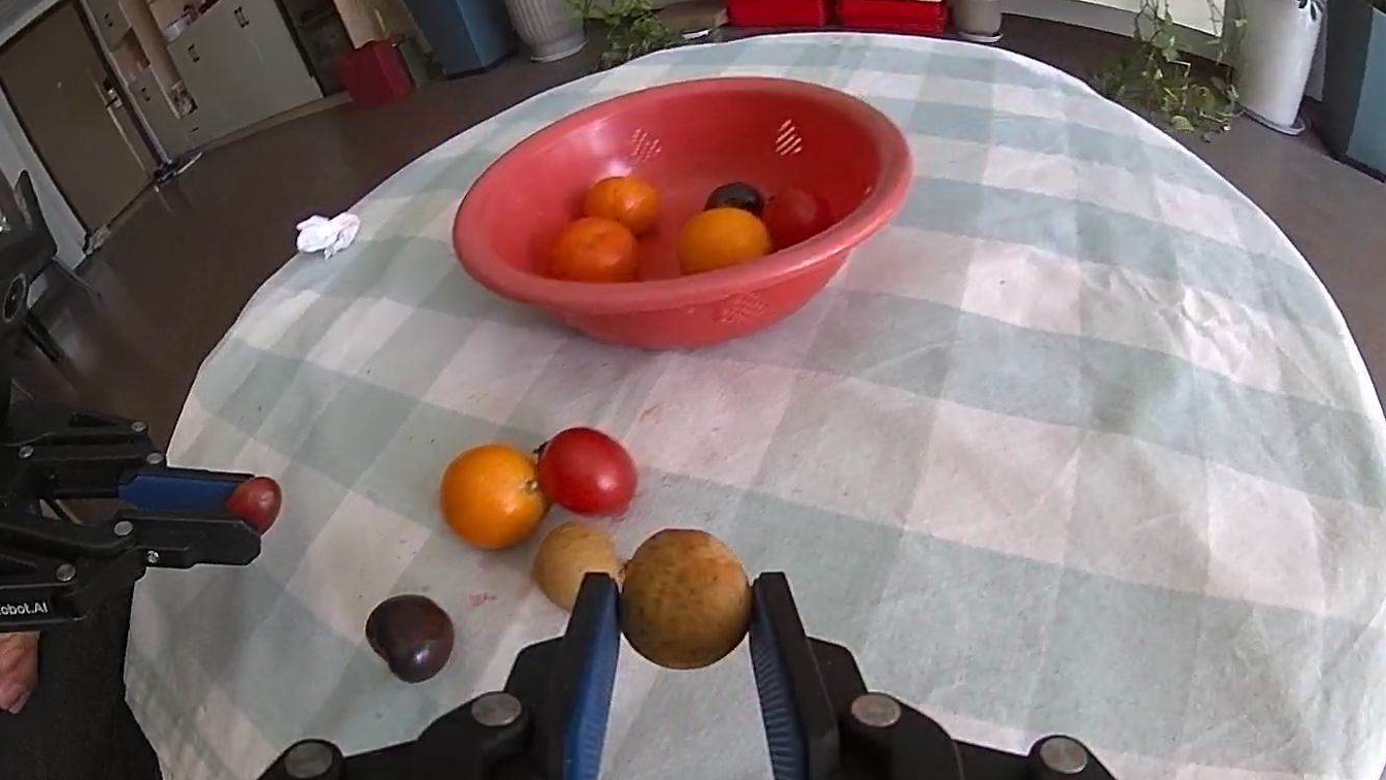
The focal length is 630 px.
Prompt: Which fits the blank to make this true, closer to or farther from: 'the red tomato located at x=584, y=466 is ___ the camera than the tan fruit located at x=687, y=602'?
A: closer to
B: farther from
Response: B

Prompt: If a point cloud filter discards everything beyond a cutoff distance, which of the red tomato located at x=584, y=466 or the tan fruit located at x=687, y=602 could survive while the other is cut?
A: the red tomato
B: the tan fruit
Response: B

